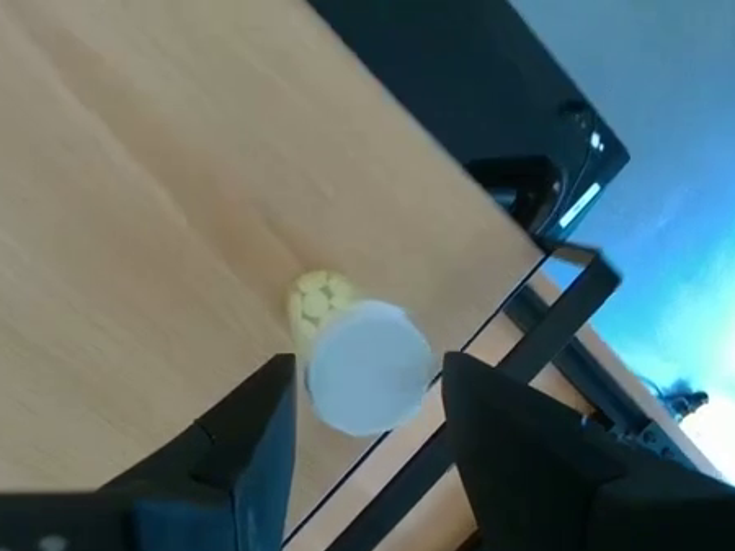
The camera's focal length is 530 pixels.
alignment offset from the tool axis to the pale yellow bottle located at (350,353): 0 cm left, then 1 cm up
